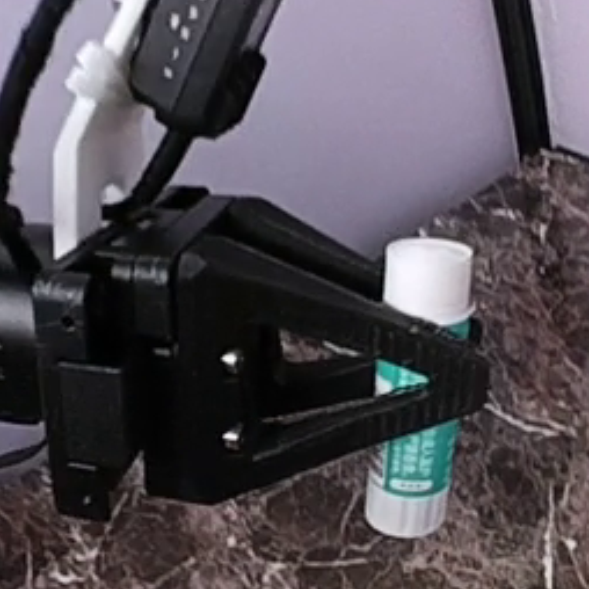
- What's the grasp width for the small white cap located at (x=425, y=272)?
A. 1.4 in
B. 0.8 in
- B
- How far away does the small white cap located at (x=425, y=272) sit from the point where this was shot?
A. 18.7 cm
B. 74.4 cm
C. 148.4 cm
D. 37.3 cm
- A
